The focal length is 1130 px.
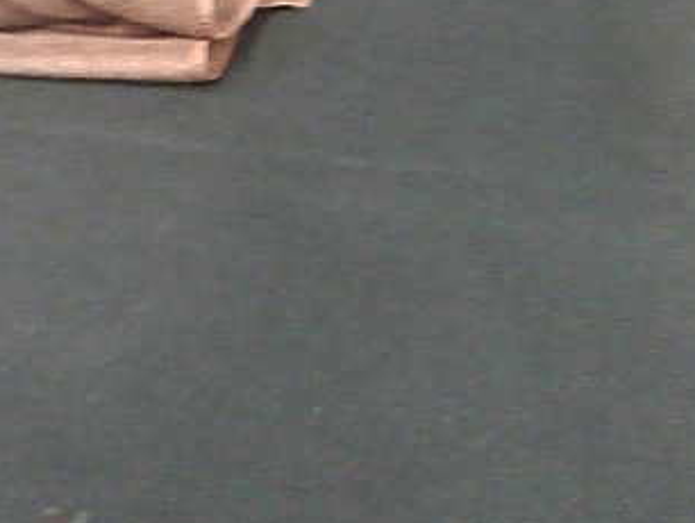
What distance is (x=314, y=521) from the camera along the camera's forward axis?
390 mm

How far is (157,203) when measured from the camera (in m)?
0.491

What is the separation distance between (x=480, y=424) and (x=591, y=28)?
0.767ft

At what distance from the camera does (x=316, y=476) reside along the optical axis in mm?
401

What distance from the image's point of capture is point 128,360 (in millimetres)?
439

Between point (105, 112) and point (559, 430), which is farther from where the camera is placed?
point (105, 112)

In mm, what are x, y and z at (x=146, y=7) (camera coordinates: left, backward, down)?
(91, -535, -116)

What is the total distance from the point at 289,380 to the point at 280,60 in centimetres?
18.4

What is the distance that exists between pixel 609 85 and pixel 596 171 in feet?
0.186

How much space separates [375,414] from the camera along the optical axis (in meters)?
0.416

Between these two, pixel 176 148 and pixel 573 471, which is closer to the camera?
pixel 573 471

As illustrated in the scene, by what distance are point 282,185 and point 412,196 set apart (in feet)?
0.184

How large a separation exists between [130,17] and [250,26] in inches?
2.28

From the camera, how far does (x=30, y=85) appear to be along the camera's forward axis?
1.782ft

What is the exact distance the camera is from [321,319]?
44.6 centimetres

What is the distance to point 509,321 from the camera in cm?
44.0

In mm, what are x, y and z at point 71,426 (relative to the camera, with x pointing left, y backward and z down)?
(100, -421, 60)

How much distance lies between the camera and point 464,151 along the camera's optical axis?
1.648ft

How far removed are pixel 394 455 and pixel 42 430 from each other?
0.128 meters

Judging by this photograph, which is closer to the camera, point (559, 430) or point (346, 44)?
point (559, 430)

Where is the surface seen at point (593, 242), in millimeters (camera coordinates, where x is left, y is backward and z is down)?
(-102, -464, -8)
